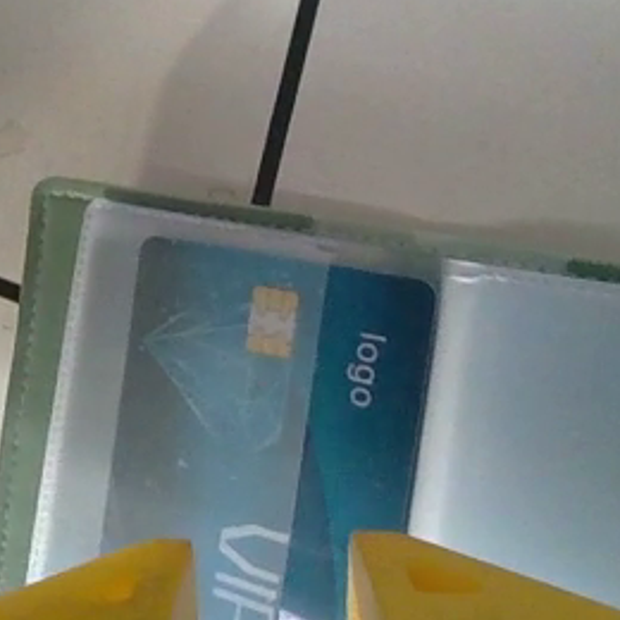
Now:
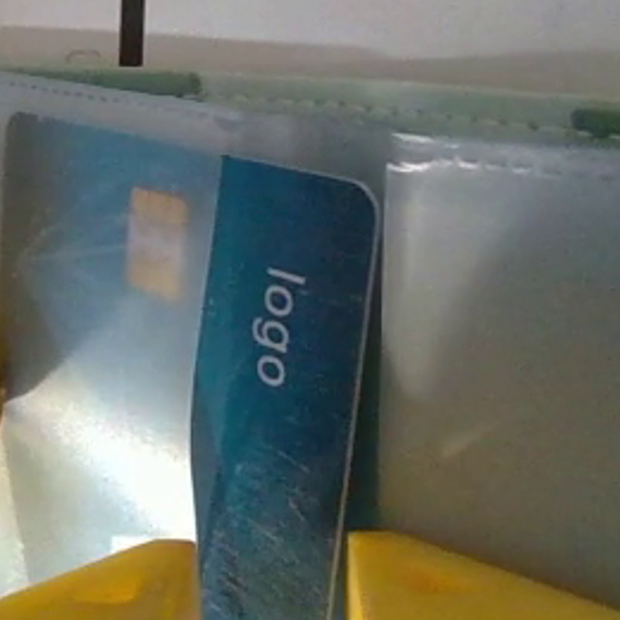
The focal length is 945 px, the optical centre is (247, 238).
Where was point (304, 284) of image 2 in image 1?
[386, 342]
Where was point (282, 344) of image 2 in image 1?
[369, 380]
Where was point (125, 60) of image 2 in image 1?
[256, 197]
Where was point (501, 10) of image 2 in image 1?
[528, 196]
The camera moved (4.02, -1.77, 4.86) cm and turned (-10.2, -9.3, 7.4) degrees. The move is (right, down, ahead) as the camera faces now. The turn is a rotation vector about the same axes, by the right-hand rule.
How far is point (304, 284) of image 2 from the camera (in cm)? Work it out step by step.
Same point in image 1: (386, 342)
Lens distortion: small
With the camera's turn undone = (386, 342) rotated by (10.2, 9.3, -7.4) degrees = (549, 144)
Disparity in x = 549 - 304 = 245 px
Pixels from centre = 549 - 247 = 302 px
Depth = (focal length * move right - pixels from centre * move ahead) / disparity = (945 * 4.02 - 302 * 4.86) / 245 = (3798.9 - 1467.72) / 245 = 2331.18 / 245 = 9.5 cm
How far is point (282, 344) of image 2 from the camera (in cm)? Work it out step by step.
Same point in image 1: (369, 380)
Lens distortion: small
With the camera's turn undone = (369, 380) rotated by (10.2, 9.3, -7.4) degrees = (535, 185)
Disparity in x = 535 - 282 = 253 px
Pixels from centre = 535 - 247 = 288 px
Depth = (focal length * move right - pixels from centre * move ahead) / disparity = (945 * 4.02 - 288 * 4.86) / 253 = (3798.9 - 1399.68) / 253 = 2399.22 / 253 = 9.5 cm
